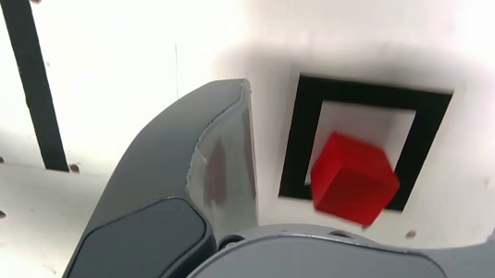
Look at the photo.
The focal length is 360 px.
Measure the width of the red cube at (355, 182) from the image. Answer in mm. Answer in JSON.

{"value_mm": 57}

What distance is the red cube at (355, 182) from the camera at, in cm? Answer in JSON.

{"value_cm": 21.9}

